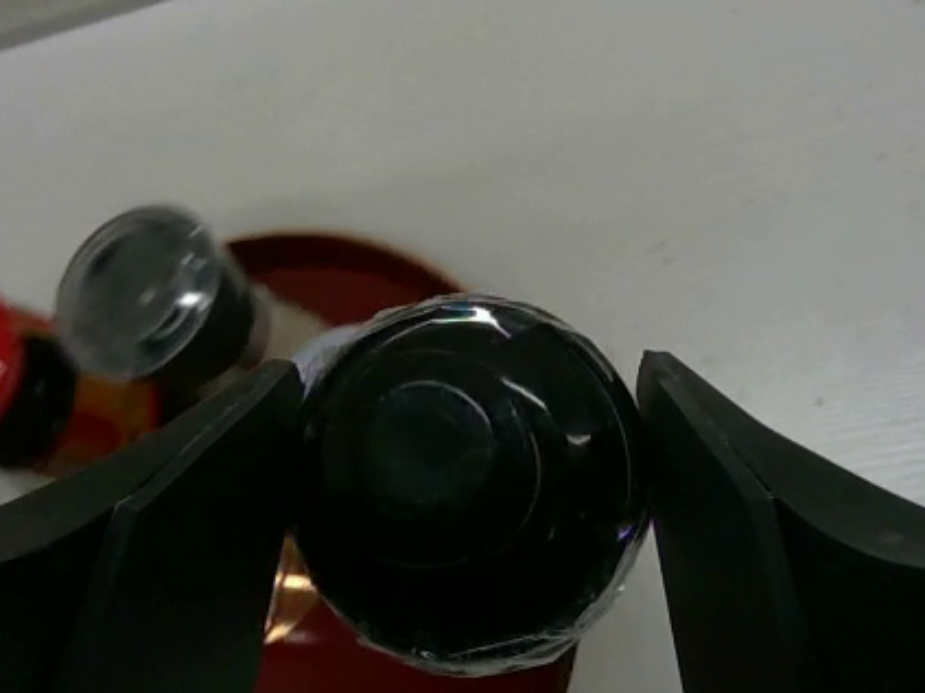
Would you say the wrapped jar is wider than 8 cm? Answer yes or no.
no

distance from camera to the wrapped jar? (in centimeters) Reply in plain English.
Depth: 12.1 cm.

